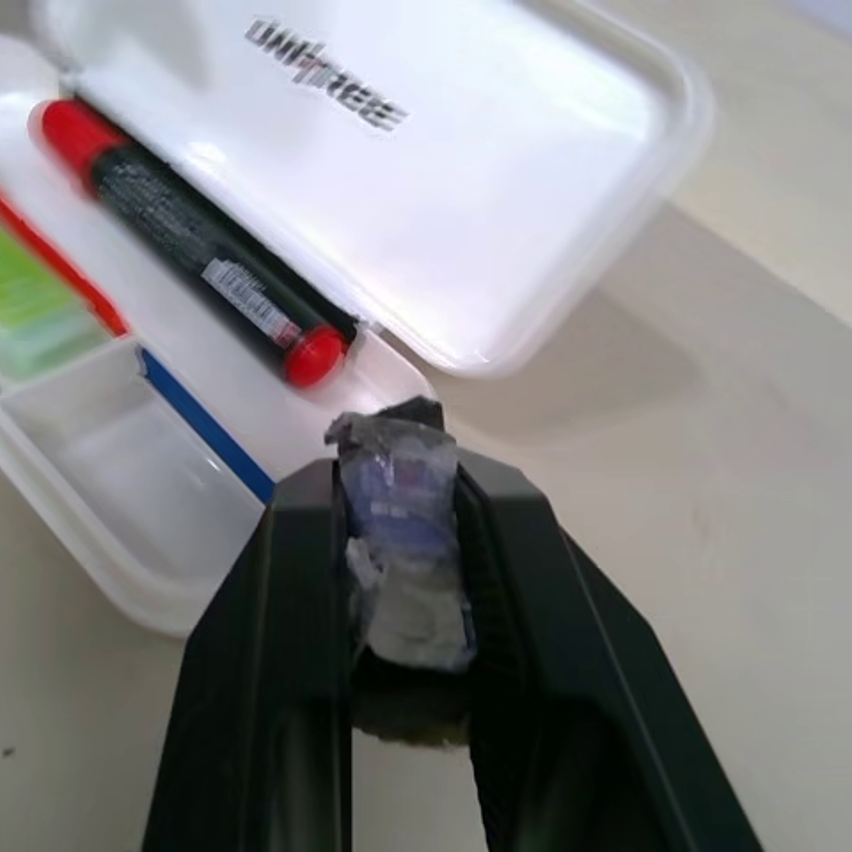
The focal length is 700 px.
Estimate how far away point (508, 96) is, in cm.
16.6
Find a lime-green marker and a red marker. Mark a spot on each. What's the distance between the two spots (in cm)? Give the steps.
Lime-green marker: at (16, 320), depth: about 15.5 cm
Red marker: at (178, 222), depth: about 18.3 cm
Difference in the image plane: about 4.2 cm
Depth difference = 18.3 - 15.5 = 2.8 cm
Total distance = sqrt(difference in the image plane^2 + depth difference^2) = sqrt(4.2^2 + 2.8^2) = 5.0 cm
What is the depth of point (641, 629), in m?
0.063
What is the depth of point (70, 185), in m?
0.207
